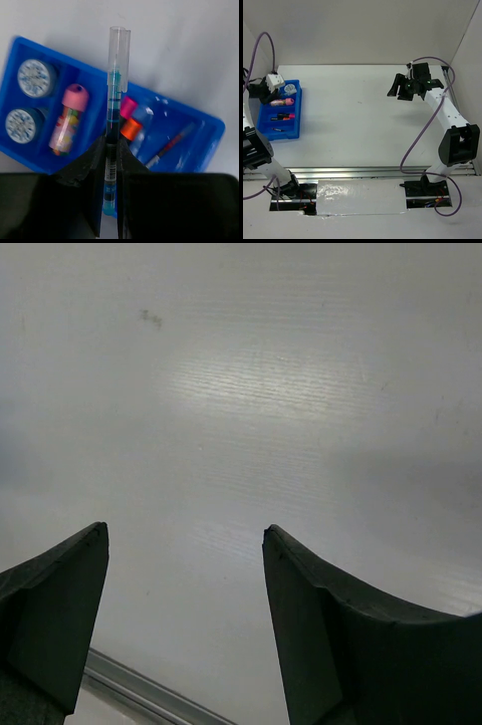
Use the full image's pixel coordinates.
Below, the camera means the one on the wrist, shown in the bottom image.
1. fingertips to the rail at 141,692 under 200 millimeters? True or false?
false
